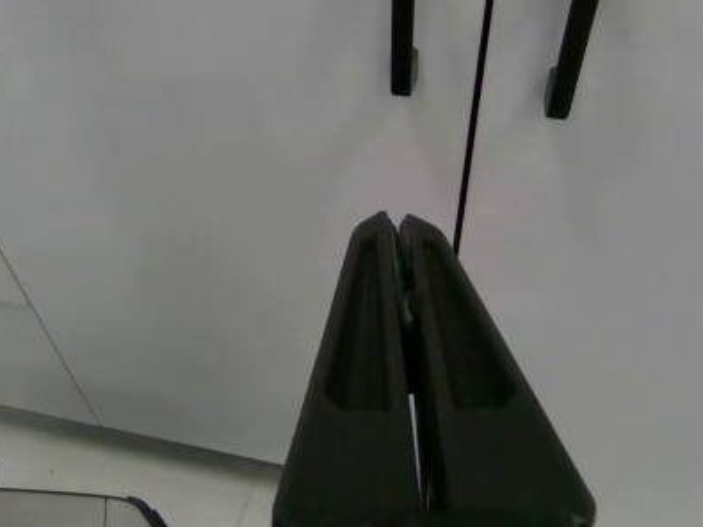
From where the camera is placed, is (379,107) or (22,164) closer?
(379,107)

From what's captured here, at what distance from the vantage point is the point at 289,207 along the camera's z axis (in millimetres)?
379

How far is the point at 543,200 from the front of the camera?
330 mm

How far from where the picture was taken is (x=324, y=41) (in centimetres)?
29.6

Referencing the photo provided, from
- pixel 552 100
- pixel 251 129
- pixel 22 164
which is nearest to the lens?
pixel 552 100

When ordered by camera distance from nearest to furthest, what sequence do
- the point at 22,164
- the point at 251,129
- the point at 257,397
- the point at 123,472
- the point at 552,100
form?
the point at 552,100 < the point at 251,129 < the point at 22,164 < the point at 257,397 < the point at 123,472

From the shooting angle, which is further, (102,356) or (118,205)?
(102,356)

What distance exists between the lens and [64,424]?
786 mm

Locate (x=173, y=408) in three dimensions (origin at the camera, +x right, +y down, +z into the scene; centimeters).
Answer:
(-18.4, 15.1, 60.7)

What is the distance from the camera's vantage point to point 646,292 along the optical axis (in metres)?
0.359

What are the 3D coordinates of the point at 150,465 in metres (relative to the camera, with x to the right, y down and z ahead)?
(-0.254, 0.257, 0.742)

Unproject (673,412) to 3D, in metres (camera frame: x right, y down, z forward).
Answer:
(0.241, 0.111, 0.427)

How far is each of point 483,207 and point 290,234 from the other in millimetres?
131

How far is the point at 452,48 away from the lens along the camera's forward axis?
0.928 feet

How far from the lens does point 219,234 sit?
0.412 m

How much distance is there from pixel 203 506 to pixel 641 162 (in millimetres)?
629

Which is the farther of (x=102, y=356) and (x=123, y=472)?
(x=123, y=472)

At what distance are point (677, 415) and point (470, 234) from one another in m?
0.227

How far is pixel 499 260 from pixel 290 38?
185 mm

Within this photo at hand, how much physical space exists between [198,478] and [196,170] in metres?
0.490

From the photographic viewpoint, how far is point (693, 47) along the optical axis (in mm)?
256

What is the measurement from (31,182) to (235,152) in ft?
0.576

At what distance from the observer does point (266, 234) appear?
40.1 centimetres
